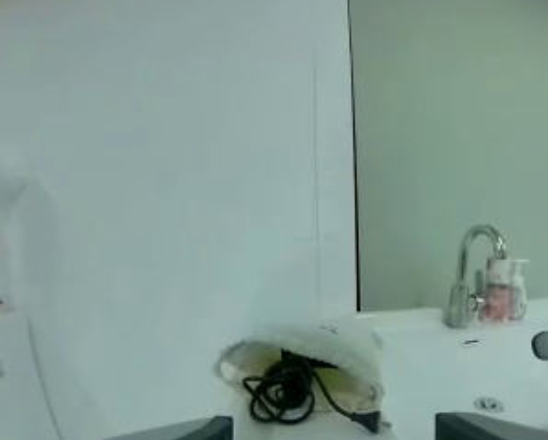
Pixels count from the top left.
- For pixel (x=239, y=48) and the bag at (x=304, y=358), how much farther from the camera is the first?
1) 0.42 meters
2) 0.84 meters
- 1)
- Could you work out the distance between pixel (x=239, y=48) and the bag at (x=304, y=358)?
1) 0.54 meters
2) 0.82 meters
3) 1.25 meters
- 2)
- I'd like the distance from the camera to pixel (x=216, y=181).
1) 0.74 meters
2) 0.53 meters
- 1)
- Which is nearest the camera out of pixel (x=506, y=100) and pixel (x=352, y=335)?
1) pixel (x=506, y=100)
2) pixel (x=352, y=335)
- 2)
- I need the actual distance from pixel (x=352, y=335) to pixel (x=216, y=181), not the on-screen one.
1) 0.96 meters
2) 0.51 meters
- 2)
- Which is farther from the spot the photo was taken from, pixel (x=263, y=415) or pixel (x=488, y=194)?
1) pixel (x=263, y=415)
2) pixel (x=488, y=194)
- 2)
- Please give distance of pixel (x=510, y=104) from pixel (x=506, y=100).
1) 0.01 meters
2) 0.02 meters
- 2)
